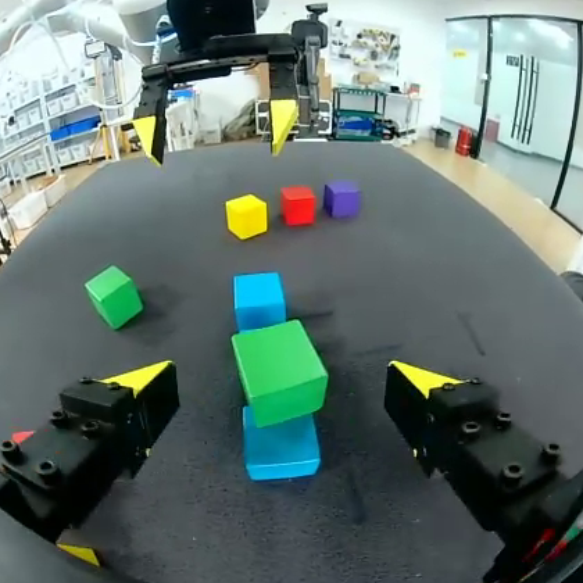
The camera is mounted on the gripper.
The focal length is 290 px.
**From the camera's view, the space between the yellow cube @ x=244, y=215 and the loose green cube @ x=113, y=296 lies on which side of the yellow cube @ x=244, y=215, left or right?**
Left

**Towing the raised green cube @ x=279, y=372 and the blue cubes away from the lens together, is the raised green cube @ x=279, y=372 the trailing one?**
Yes

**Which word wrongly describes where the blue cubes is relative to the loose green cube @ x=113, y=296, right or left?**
Left

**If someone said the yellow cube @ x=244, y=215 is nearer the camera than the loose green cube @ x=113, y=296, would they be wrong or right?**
Wrong

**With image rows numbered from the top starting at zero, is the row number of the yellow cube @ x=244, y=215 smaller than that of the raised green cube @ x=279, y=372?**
Yes

